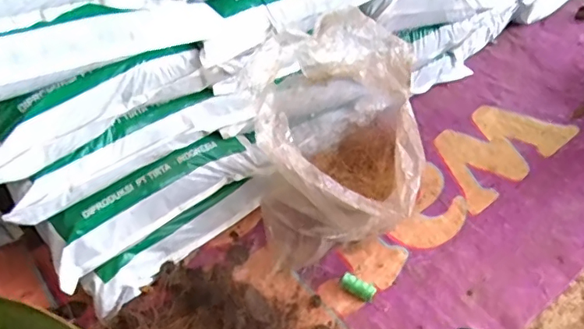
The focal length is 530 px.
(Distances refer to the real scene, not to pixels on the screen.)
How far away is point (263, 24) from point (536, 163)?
57.0 centimetres

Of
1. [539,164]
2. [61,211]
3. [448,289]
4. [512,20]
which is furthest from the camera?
[512,20]

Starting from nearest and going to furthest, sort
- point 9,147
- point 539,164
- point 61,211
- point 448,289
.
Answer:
point 9,147 → point 61,211 → point 448,289 → point 539,164

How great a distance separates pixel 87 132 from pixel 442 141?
2.111 ft

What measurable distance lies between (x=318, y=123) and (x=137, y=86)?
1.207 feet

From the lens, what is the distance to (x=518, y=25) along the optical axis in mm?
1231

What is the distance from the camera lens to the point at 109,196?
735 mm

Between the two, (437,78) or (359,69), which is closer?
(359,69)

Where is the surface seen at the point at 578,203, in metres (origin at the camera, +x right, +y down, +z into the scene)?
(0.496, 0.068, 0.902)

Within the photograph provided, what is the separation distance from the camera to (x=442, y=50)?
103.8cm

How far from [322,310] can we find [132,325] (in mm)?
265

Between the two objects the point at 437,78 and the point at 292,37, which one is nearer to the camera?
the point at 292,37

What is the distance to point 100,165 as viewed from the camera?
27.47 inches

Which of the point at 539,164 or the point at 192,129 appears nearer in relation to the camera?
the point at 192,129

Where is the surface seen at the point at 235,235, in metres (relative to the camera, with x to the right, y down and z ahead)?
(-0.093, 0.116, 0.875)

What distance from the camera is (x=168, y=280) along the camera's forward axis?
2.626 ft

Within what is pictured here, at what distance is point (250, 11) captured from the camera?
72.9 cm

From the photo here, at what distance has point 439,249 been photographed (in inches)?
33.62

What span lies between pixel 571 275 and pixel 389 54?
0.46 metres

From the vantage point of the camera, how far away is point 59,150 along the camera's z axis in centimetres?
66.9

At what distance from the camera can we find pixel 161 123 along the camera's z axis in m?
0.73

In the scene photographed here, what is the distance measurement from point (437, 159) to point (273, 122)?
45.2 centimetres

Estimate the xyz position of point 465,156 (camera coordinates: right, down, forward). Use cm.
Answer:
(32.9, -1.6, 99.9)
